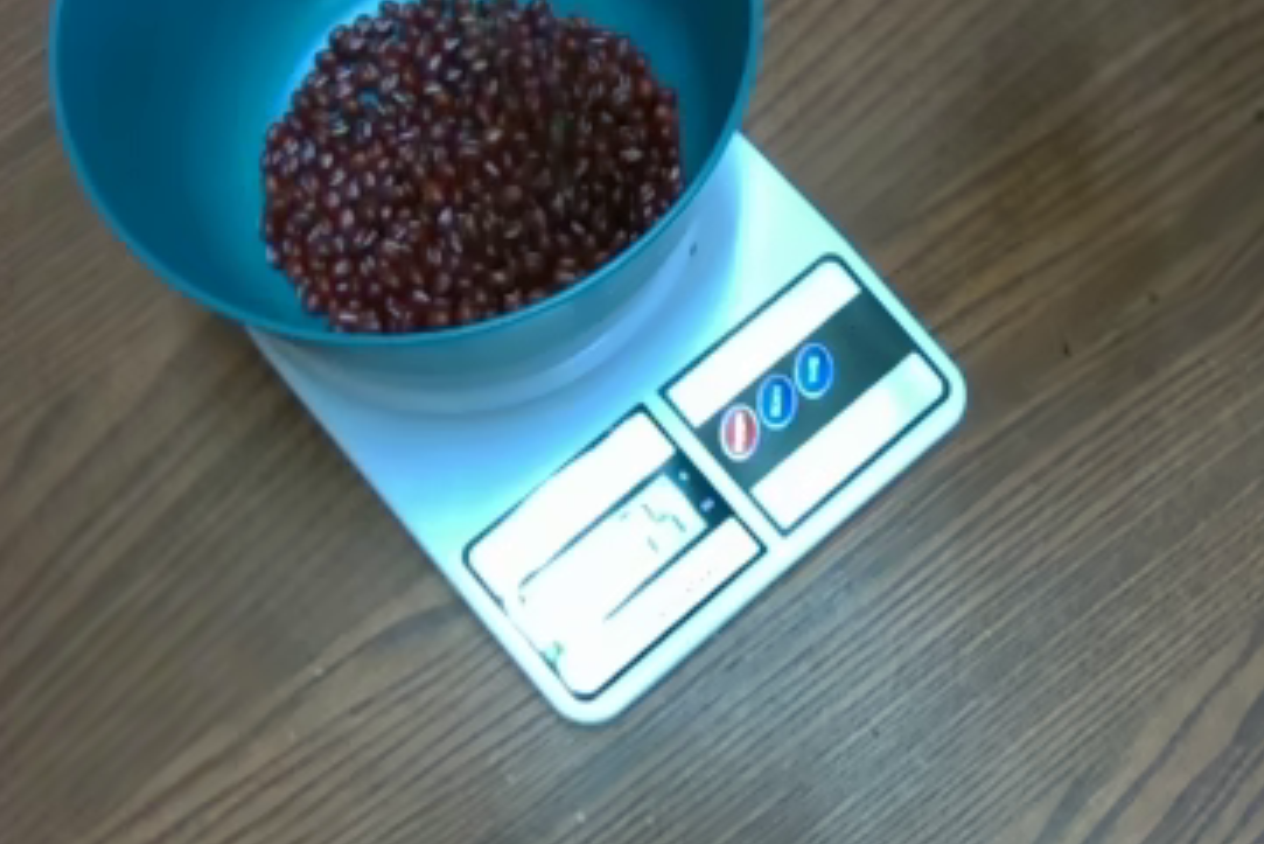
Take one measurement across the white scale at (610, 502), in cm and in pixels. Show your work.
Actual span: about 15.3 cm
Opposite edges: (416, 541), (818, 213)
Span in the image = sqrt((818 - 416)^2 + (541 - 213)^2) = 519 px
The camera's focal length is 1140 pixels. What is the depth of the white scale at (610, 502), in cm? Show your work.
Distance from the camera = focal length * actual span / span in the image = 1140 * 15.3 / 519 = 33.6 cm
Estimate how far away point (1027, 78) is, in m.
0.376
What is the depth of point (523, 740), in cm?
33.0
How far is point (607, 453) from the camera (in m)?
0.326
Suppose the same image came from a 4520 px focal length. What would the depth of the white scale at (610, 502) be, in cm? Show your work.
Distance from the camera = focal length * actual span / span in the image = 4520 * 15.3 / 519 = 133.2 cm
